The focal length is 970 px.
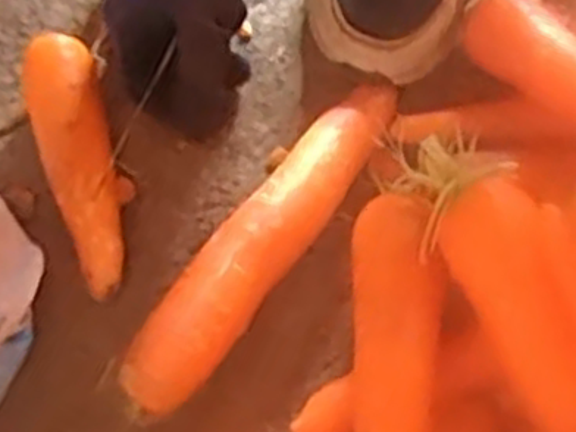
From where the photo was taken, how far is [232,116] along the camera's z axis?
0.58 metres

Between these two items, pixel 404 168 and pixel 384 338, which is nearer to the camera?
pixel 384 338

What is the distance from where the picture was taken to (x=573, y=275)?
43.9cm

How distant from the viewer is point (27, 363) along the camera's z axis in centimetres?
53.3

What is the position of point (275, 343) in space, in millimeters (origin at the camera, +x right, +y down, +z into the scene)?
(-7, 70, 535)

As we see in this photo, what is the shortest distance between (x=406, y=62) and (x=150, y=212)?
170 millimetres

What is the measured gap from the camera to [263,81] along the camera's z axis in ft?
1.91

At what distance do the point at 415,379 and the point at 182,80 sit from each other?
0.21 metres

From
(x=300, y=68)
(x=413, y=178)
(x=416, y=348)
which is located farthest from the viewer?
(x=300, y=68)

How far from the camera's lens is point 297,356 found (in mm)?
532

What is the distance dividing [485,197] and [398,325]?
0.08 m

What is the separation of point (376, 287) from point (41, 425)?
0.652ft

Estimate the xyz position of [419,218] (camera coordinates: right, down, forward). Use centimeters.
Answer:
(6.7, 0.1, 48.8)

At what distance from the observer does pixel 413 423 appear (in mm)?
429

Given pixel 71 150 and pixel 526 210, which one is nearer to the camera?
pixel 526 210

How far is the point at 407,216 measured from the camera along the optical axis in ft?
1.60

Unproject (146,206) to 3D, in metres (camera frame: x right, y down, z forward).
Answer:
(-0.081, -0.006, 0.563)

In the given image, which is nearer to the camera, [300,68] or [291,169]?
[291,169]

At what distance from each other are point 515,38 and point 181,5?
189 mm

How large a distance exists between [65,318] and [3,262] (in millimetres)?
75

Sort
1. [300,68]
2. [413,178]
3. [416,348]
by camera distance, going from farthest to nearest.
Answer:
[300,68] > [413,178] > [416,348]

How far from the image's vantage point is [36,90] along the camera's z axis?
564mm

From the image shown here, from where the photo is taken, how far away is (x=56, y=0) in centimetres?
60.9
